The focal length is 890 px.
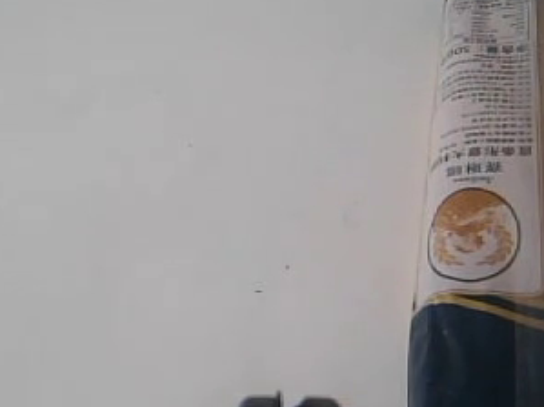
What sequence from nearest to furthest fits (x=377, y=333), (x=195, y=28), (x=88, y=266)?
(x=377, y=333) → (x=88, y=266) → (x=195, y=28)

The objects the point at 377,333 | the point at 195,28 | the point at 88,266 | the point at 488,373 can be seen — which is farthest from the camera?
the point at 195,28

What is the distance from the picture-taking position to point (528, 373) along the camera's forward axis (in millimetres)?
244

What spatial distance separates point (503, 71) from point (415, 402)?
15.3 cm

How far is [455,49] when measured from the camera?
0.37m

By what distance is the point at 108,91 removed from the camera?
446 millimetres

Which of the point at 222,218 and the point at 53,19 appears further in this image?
the point at 53,19

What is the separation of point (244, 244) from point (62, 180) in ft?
0.33

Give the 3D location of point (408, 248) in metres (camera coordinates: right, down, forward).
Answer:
(0.050, 0.016, 0.328)

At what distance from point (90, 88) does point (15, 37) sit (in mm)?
84

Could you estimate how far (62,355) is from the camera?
315mm

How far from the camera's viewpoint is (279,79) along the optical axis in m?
0.43

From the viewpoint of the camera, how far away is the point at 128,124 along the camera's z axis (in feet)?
1.38

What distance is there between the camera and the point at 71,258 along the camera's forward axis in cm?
35.4

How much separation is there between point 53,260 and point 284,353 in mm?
110

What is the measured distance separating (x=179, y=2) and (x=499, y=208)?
273 mm

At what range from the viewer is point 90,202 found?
381mm

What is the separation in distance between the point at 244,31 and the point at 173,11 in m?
0.05

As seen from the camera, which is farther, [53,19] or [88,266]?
[53,19]

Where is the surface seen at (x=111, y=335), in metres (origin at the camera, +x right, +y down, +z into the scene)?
(-0.057, 0.047, 0.318)

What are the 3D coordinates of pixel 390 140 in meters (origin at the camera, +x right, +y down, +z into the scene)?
(0.050, -0.027, 0.380)

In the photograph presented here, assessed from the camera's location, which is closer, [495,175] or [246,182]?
[495,175]

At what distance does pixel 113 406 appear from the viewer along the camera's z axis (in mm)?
294
